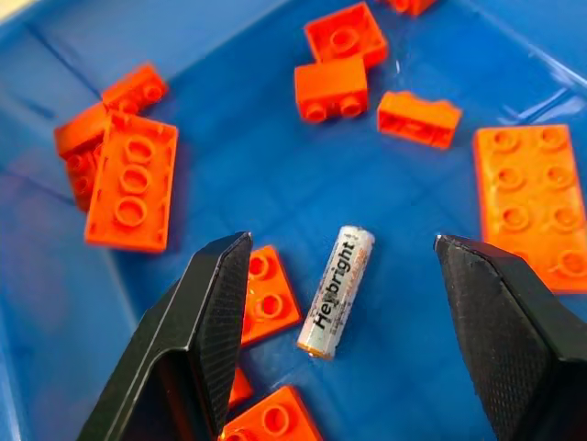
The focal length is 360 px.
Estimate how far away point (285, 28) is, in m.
0.195
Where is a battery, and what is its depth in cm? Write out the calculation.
Pixel: (318, 339)
Endpoints: (312, 355), (360, 228)
Apparent size = sqrt((360 - 312)**2 + (355 - 228)**2) = 136 px
Physical size ~ 5.0 cm
Depth = focal length * physical size / apparent size = 360 * 5.0 / 136 = 13.2 cm
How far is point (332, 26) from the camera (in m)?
0.176
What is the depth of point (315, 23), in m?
0.174
